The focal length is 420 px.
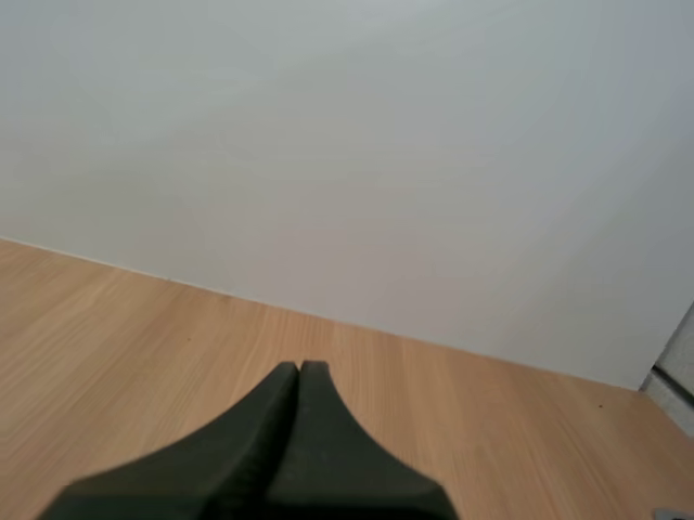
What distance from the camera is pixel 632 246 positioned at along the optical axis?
18.41 inches

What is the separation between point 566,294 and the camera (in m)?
0.492

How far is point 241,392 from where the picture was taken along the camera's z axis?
359 millimetres

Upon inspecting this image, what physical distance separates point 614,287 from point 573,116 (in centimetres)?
21.0

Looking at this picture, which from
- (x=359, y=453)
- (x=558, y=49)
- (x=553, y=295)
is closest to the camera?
(x=359, y=453)

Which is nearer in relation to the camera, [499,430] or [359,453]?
[359,453]

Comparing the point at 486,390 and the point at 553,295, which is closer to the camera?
the point at 486,390

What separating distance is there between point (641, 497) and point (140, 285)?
53.7 centimetres

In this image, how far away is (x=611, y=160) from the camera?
42.9 cm

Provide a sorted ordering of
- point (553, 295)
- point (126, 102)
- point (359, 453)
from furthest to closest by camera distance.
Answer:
1. point (553, 295)
2. point (126, 102)
3. point (359, 453)

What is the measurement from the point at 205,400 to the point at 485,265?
1.065ft

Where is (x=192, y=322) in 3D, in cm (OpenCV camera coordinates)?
(-16.2, 6.0, 43.2)

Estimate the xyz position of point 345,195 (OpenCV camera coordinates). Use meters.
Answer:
(-0.005, -0.074, 0.450)

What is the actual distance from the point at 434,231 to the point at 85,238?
39.8cm

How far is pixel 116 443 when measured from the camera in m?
0.284

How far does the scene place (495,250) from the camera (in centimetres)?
47.2

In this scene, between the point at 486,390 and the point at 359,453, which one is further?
the point at 486,390

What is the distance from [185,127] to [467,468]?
0.415 meters

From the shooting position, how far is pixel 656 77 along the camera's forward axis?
397mm

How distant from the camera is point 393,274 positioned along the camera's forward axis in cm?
48.7

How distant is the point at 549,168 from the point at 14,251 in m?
0.589

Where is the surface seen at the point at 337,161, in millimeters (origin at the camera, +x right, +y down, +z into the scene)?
(-12, -106, 435)

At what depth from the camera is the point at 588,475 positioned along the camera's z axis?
1.240ft
